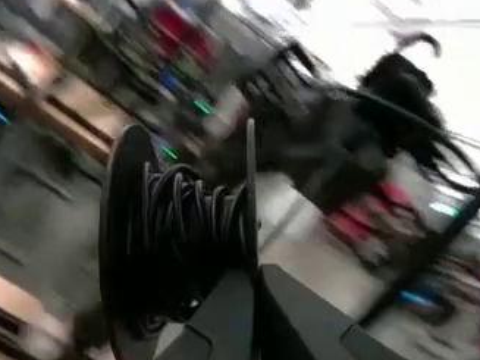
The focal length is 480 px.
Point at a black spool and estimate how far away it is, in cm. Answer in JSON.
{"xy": [178, 232], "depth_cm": 11.3}
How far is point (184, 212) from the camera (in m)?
0.115
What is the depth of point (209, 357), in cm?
6.4
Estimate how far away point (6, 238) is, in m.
2.418
